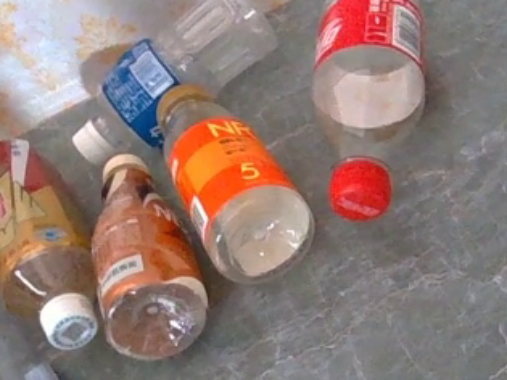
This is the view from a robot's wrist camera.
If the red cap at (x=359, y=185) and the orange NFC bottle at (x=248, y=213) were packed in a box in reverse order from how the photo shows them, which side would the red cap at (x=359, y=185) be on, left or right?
left
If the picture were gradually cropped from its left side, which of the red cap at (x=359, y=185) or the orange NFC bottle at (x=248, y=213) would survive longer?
the red cap
